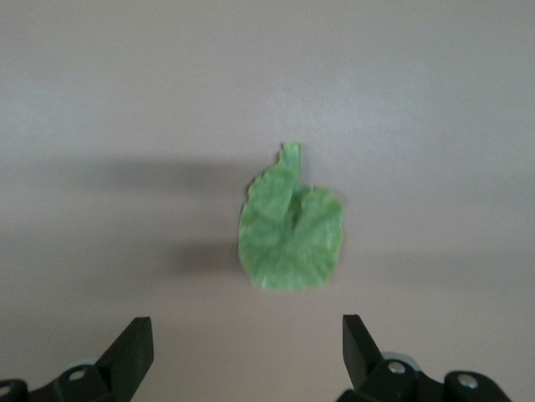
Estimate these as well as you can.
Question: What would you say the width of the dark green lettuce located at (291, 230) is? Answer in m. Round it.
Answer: About 0.09 metres, judging by the image.

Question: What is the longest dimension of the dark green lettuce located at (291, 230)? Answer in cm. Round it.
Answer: 14 centimetres.

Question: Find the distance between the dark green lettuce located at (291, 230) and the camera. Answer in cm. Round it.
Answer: Its depth is about 30 centimetres.

